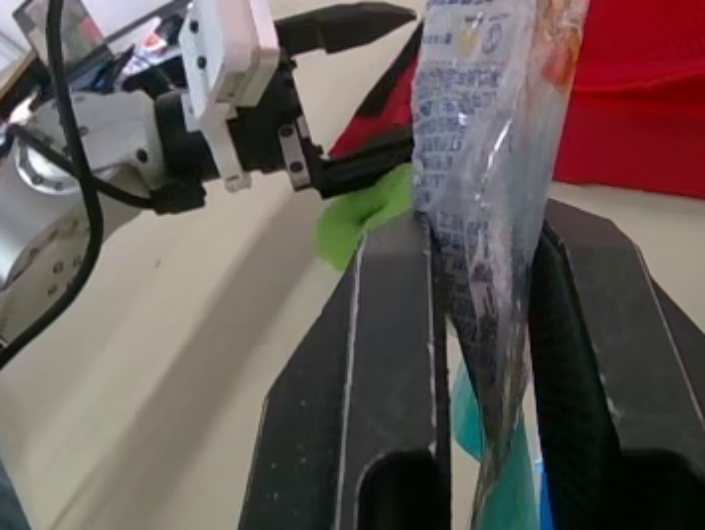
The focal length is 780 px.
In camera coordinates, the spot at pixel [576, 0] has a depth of 8.1 centimeters.
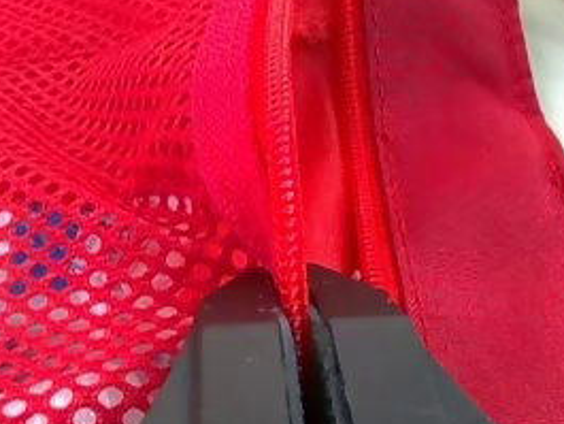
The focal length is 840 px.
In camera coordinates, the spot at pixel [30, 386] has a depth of 10.3 centimeters.
